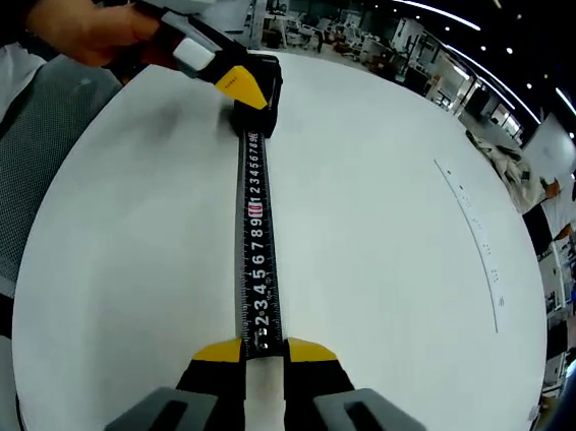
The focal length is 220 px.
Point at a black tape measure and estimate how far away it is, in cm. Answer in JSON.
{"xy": [258, 284], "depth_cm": 13.0}
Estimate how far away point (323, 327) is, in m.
0.136
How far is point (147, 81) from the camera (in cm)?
29.5
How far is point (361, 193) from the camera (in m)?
0.198
